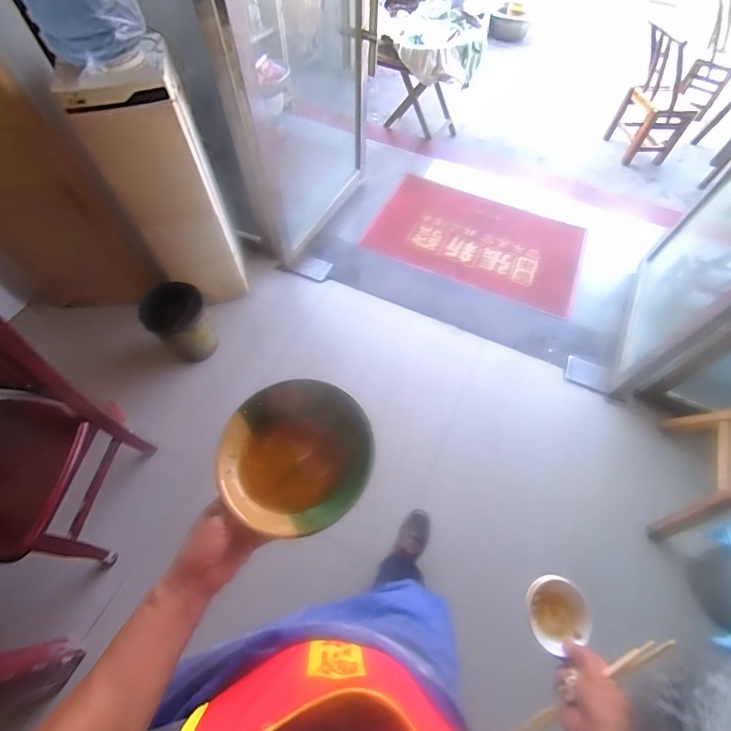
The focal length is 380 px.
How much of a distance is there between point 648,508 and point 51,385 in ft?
6.858

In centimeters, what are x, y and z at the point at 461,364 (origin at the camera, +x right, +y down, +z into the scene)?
(46.6, -0.7, 184.2)

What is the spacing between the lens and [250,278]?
1964 mm

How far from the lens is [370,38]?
5.665 feet

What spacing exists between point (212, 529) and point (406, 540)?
94.3 cm

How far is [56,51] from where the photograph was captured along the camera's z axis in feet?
3.671

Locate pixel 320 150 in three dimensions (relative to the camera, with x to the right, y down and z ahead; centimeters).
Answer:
(-27.5, -132.1, 232.9)

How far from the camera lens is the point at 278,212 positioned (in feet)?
5.931

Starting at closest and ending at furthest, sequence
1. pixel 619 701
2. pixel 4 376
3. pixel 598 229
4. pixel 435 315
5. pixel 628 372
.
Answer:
1. pixel 619 701
2. pixel 4 376
3. pixel 628 372
4. pixel 435 315
5. pixel 598 229

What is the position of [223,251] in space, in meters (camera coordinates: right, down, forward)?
(-0.606, -0.487, 1.616)

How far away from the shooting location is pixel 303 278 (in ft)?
6.684

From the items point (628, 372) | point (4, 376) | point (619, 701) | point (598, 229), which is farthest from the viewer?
point (598, 229)

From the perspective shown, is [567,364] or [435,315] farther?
[435,315]

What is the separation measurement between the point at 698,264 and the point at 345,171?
190.7cm

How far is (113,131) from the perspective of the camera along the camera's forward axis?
1217 millimetres

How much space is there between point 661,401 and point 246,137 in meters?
1.966

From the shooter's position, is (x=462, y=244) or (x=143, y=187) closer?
(x=143, y=187)

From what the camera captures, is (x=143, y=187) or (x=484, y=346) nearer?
(x=143, y=187)

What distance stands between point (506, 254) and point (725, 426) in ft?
4.114

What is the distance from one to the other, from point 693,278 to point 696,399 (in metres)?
0.699

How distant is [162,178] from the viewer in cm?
136.6

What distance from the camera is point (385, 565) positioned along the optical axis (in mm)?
1215

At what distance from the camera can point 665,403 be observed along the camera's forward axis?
150.8cm
